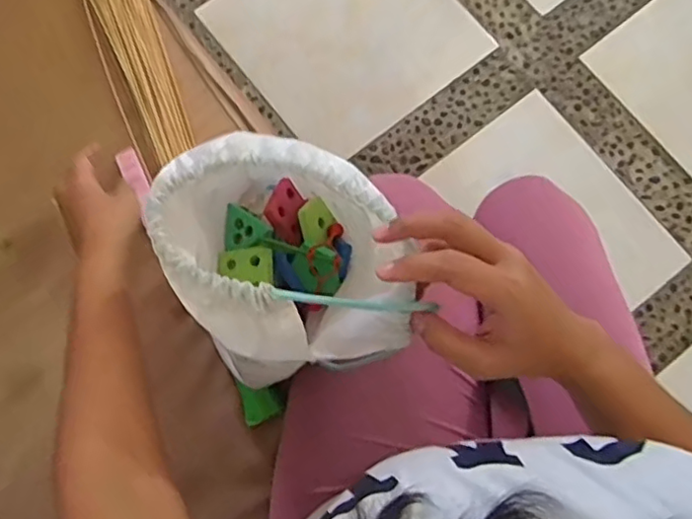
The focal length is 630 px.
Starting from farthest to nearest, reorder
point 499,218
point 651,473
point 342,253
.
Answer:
point 499,218 → point 342,253 → point 651,473

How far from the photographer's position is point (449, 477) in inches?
12.56

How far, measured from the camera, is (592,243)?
0.67m

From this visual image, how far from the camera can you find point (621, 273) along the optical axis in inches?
45.85

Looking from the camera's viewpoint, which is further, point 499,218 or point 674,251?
point 674,251

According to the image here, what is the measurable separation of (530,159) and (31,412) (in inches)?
34.98

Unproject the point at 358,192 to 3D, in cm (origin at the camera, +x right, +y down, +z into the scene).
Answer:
(0.8, -4.5, 42.2)

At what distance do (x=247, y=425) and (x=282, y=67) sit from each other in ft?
2.40

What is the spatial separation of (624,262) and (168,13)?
2.870 ft

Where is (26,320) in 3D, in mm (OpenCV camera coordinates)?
(-352, 67, 669)

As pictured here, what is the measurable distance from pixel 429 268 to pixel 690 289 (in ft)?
3.02

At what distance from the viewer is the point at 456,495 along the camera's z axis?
30.4 centimetres

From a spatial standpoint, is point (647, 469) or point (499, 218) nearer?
point (647, 469)

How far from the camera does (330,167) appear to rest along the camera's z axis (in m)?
0.42

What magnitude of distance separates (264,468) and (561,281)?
36.4 cm

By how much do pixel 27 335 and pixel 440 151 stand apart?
0.75m

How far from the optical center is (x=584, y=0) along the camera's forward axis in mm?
1224

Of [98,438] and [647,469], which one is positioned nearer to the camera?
[647,469]

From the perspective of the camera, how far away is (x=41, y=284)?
2.244 feet

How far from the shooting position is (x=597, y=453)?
35.2 cm

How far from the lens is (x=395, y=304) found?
0.41 meters

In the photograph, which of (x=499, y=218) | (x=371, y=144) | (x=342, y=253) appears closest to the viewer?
(x=342, y=253)

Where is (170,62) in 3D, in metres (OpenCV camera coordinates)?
(-0.207, -0.232, 0.725)
